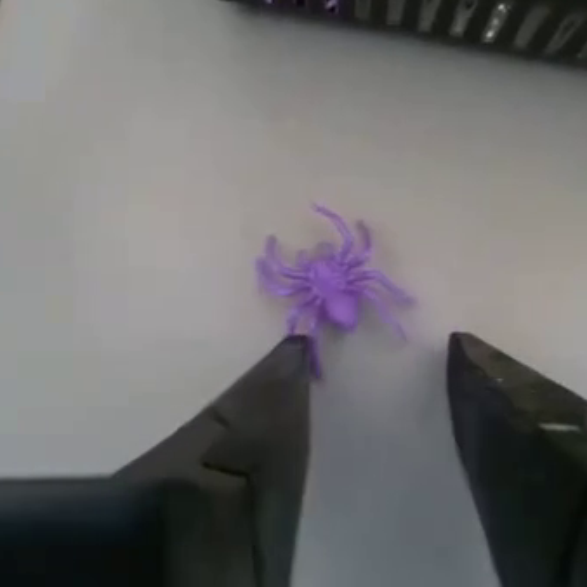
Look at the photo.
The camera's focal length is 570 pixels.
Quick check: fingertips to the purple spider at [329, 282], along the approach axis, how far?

approximately 0.4 inches

